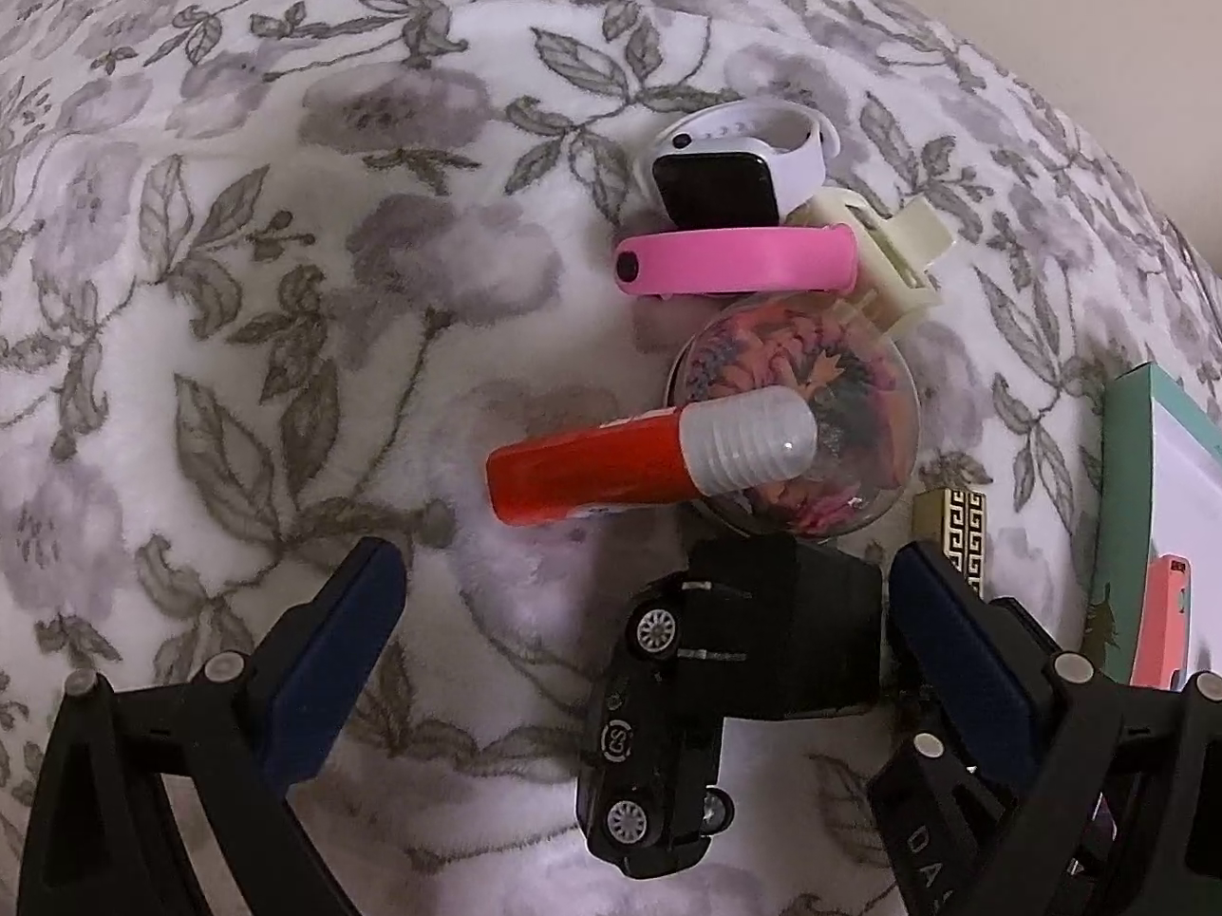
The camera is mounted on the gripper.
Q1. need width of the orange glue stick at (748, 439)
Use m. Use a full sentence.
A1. Edge to edge, the orange glue stick at (748, 439) spans 0.018 m.

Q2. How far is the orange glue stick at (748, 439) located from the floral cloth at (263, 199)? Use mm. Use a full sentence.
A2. The distance from the orange glue stick at (748, 439) to the floral cloth at (263, 199) is 169 mm.

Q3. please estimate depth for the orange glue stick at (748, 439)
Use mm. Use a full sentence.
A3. The orange glue stick at (748, 439) is at a depth of 107 mm.

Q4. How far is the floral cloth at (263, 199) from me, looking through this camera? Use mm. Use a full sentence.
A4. Along the camera's viewing axis, the floral cloth at (263, 199) is 156 mm out.

